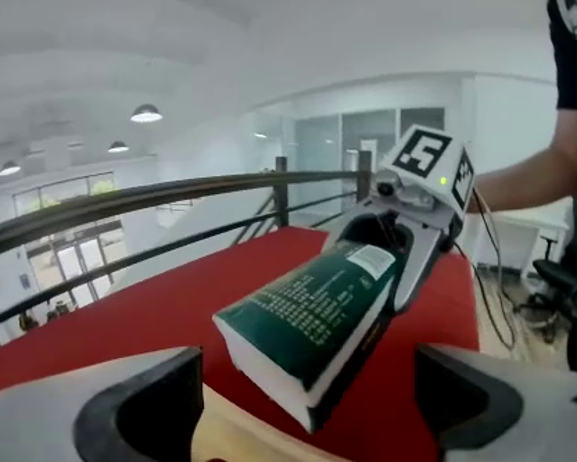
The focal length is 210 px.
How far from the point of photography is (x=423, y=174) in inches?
6.57

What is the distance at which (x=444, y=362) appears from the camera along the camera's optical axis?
0.222 feet

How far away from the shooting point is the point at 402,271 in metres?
0.167

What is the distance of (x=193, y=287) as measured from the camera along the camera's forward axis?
528 millimetres

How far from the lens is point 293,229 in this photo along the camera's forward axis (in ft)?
3.263

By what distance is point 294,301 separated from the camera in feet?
0.393

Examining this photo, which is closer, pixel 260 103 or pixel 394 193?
pixel 394 193

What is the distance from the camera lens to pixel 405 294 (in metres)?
0.155

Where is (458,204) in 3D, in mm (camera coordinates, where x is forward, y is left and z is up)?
(161, -160, 27)

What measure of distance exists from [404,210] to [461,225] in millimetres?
66

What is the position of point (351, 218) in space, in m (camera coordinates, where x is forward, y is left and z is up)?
(0.246, -0.077, 0.016)

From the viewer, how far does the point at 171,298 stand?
19.04 inches

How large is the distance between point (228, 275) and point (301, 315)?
1.693 feet

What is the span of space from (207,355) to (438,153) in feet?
1.370

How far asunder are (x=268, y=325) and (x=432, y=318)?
1.250 feet

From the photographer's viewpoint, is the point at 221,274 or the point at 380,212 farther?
the point at 221,274

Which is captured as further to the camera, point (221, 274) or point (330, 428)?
point (221, 274)
